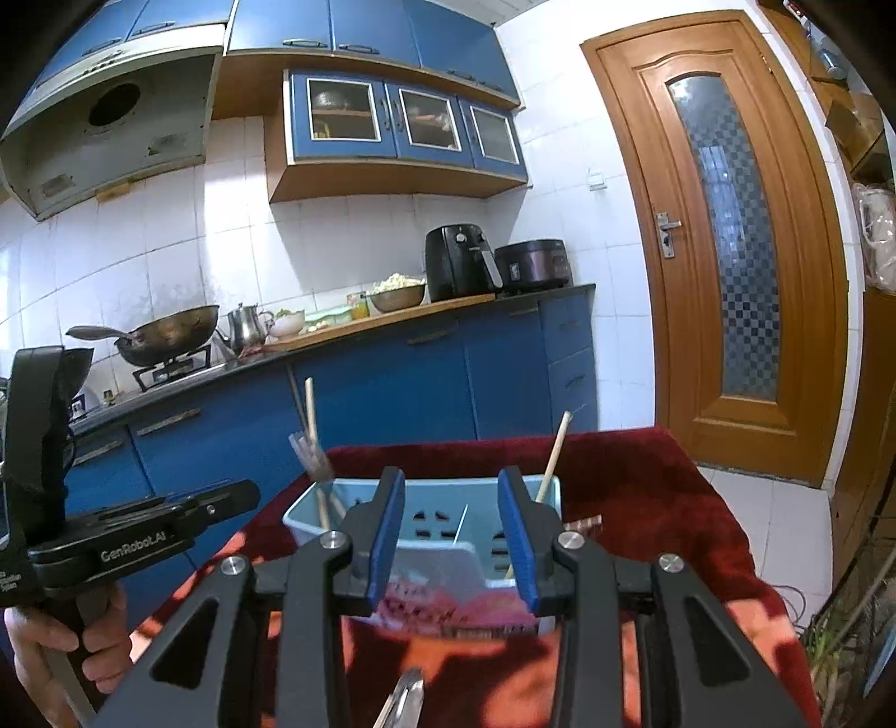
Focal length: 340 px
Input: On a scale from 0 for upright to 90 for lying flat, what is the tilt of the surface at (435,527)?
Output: About 2°.
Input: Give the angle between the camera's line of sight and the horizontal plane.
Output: About 12°.
